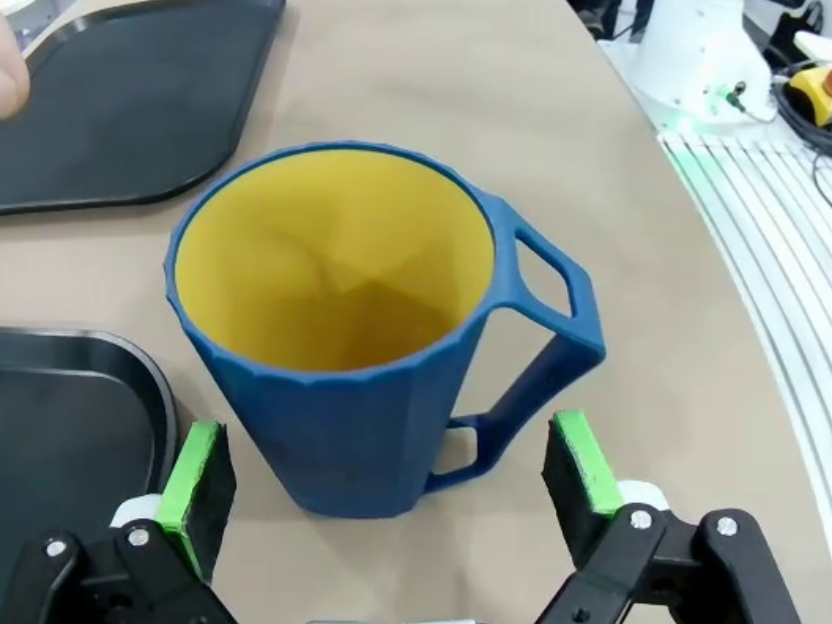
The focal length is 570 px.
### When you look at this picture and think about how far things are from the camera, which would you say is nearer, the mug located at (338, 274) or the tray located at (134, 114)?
mug

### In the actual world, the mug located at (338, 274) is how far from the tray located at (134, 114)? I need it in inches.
11.6

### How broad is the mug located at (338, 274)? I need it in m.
0.084

